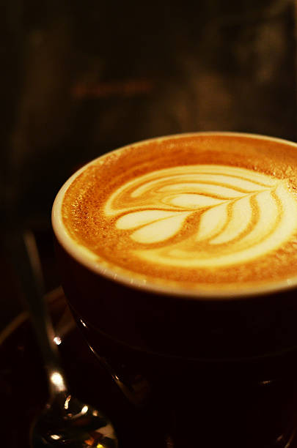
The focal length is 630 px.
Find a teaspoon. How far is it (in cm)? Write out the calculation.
Position in the image: (61, 401)
Opposite edges: (17, 233), (78, 446)
Size in pixels = sqrt((78 - 17)^2 + (446 - 233)^2) = 222 px
True size ≈ 7.5 cm
Depth = focal length * true size / size in pixels = 630 * 7.5 / 222 = 21.3 cm
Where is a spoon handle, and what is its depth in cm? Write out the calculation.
Position in the image: (37, 305)
Opposite edges: (20, 232), (59, 392)
Size in pixels = sqrt((59 - 20)^2 + (392 - 232)^2) = 165 px
True size ≈ 7.1 cm
Depth = focal length * true size / size in pixels = 630 * 7.1 / 165 = 27.1 cm
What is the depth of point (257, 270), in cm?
16.6
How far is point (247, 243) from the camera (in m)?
0.176
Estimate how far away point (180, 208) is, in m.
0.194
